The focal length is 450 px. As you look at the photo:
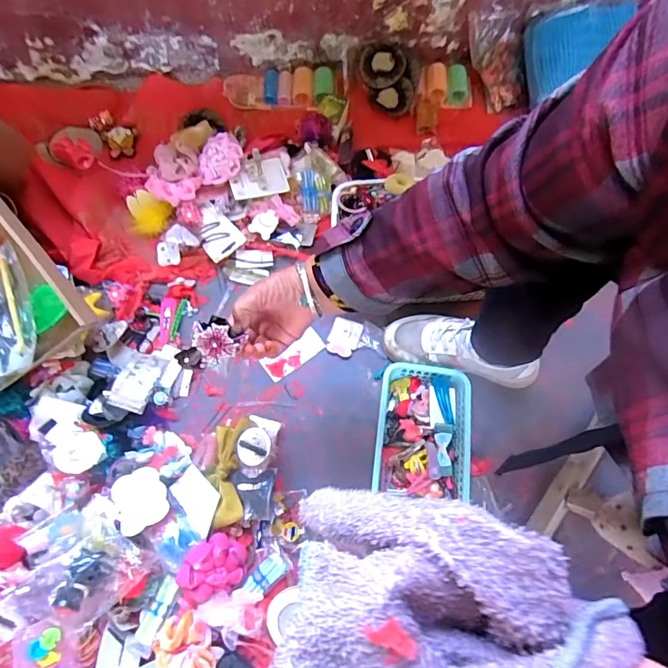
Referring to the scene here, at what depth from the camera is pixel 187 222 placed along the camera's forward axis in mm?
790

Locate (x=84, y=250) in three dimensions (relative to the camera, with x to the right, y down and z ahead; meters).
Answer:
(-0.408, -0.136, 0.737)

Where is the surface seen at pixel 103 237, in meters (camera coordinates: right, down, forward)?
(-0.394, -0.164, 0.772)

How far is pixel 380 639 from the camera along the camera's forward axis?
0.439ft

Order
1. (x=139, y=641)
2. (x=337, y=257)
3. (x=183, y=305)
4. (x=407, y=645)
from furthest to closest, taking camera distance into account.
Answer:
1. (x=183, y=305)
2. (x=139, y=641)
3. (x=337, y=257)
4. (x=407, y=645)

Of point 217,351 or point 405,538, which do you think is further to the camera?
point 217,351

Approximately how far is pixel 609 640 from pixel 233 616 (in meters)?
0.506

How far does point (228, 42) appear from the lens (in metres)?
0.915

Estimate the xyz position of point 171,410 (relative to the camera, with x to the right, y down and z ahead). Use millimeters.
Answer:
(-245, 116, 676)

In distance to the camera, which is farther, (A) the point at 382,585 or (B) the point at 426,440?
(B) the point at 426,440

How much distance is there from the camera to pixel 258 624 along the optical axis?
0.540m

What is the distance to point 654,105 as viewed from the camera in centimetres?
18.8

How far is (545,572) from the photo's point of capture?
14.1 cm

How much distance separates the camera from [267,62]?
0.959 metres

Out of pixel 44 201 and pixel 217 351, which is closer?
pixel 217 351

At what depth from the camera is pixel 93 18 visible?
0.856 meters

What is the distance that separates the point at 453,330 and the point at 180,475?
0.444 metres

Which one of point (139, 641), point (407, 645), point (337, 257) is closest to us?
point (407, 645)

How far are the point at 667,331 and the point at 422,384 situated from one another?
19.32 inches

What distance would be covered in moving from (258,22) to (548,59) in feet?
1.988

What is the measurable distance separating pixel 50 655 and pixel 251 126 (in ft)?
3.026

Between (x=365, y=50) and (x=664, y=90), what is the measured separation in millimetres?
904

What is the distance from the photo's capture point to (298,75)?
0.980m
